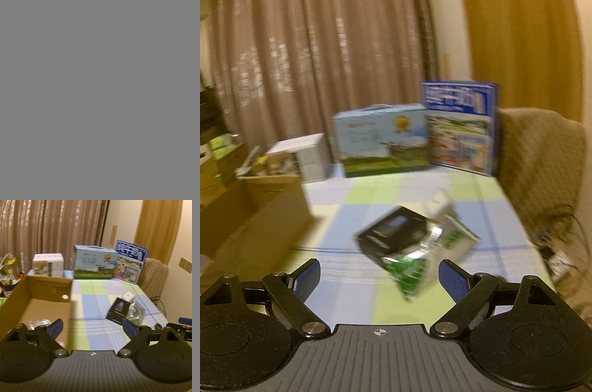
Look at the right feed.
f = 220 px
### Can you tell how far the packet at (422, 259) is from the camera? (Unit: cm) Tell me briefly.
From the viewpoint of this photo, the packet at (422, 259) is 35.5 cm away.

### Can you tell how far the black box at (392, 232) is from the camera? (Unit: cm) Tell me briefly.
From the viewpoint of this photo, the black box at (392, 232) is 41.4 cm away.

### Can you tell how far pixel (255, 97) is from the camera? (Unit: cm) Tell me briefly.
From the viewpoint of this photo, pixel (255, 97) is 145.9 cm away.

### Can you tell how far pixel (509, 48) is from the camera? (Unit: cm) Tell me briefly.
From the viewpoint of this photo, pixel (509, 48) is 57.5 cm away.

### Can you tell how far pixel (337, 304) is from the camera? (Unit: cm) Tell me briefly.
From the viewpoint of this photo, pixel (337, 304) is 32.9 cm away.

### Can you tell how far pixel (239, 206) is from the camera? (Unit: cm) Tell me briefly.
From the viewpoint of this photo, pixel (239, 206) is 50.8 cm away.

